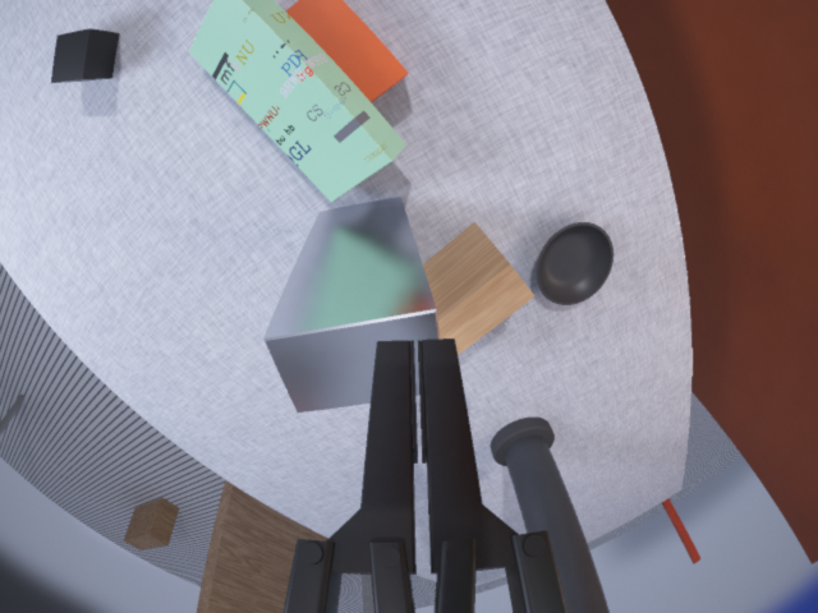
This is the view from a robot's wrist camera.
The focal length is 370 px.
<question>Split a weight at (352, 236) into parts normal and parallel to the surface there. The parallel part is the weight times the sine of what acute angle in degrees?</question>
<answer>90</answer>
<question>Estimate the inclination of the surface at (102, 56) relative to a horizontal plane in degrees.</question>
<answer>90</answer>
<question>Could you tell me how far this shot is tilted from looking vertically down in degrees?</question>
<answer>31</answer>
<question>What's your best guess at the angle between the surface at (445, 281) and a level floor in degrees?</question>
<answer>90</answer>
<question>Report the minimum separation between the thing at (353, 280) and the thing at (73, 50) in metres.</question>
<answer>0.240</answer>
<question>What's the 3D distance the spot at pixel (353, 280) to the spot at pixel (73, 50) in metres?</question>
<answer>0.308</answer>
